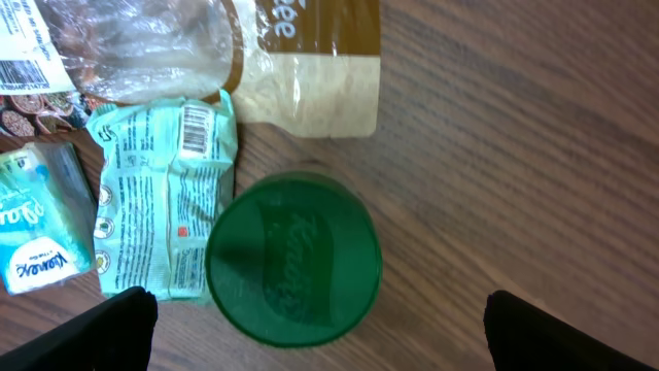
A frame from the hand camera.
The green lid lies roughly 0.03 m from the fingertips.
